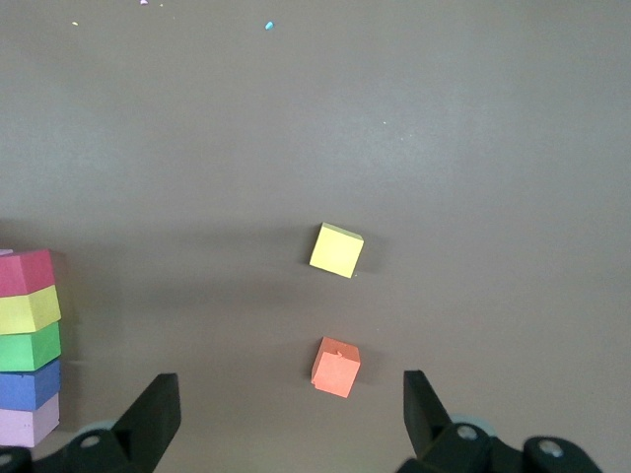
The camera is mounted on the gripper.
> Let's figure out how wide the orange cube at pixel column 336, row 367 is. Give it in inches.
About 2.5 inches
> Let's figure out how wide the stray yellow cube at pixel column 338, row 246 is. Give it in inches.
About 2.5 inches
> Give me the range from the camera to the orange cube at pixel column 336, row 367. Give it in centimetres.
About 57.1 centimetres
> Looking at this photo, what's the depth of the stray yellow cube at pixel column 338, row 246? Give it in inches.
About 21.4 inches
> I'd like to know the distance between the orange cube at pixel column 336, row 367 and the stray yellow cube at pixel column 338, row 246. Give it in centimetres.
About 18.3 centimetres
